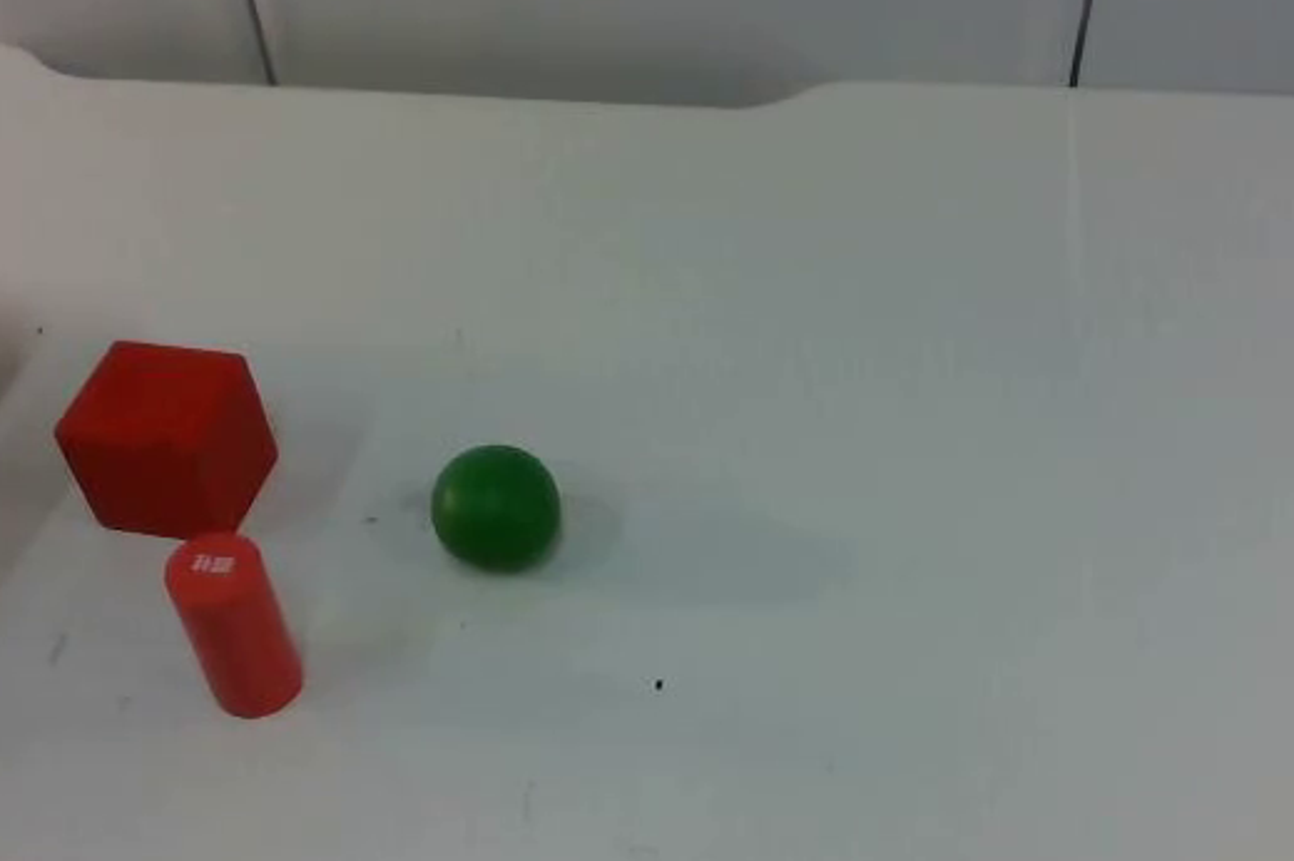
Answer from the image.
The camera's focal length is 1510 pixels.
In this image, the depth of the cube at (165, 439) is roughly 507 mm.
The width across the cube at (165, 439) works out to 77 mm.
The distance between the lens and the cylinder at (220, 591) is 449 mm.
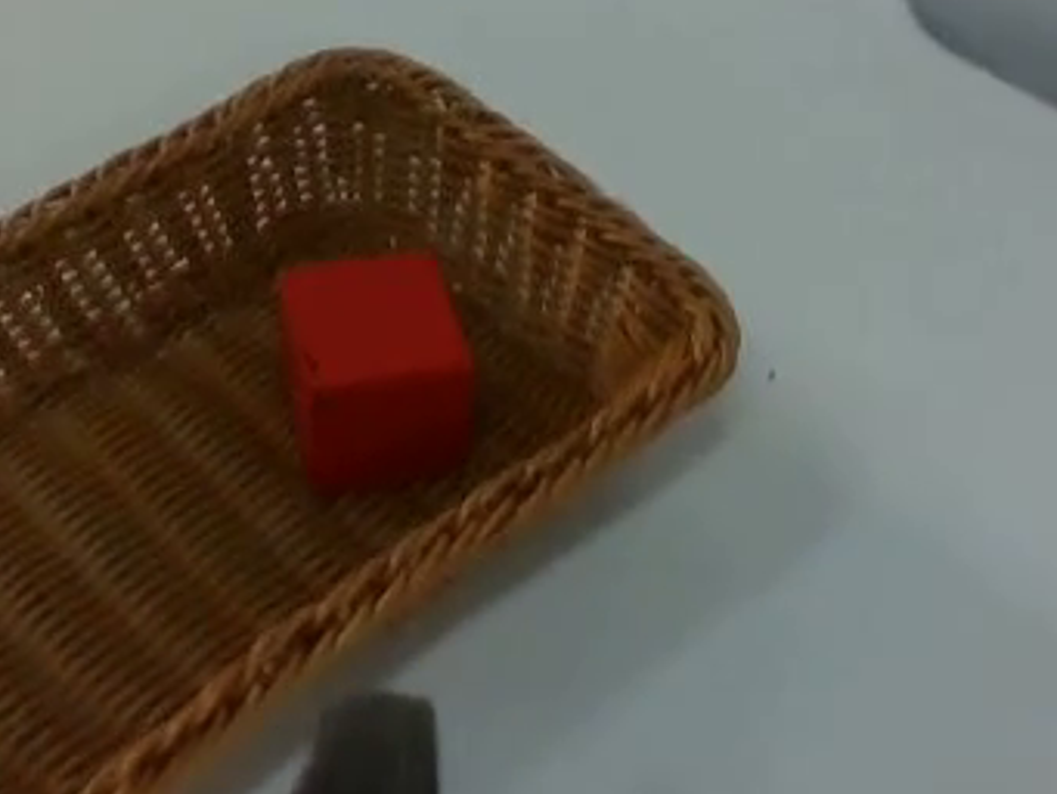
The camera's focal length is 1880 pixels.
In this image, the depth of the cube at (376, 352) is roughly 549 mm.
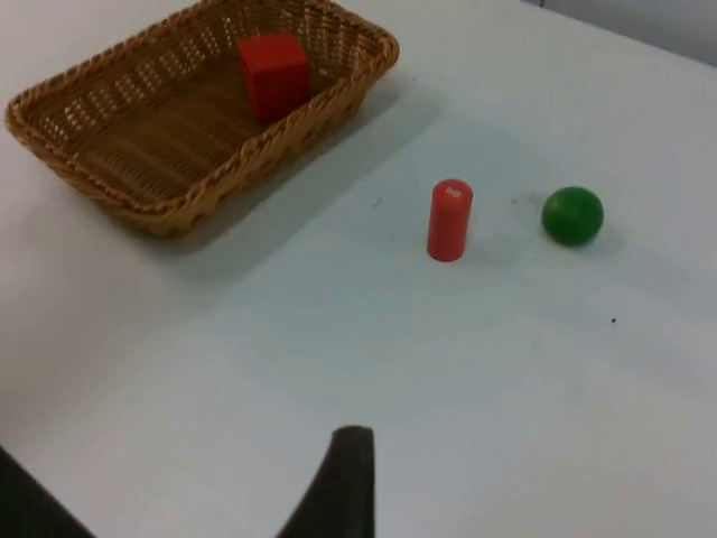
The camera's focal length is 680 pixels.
In this image, the depth of the cube at (275, 62) is roughly 571 mm.
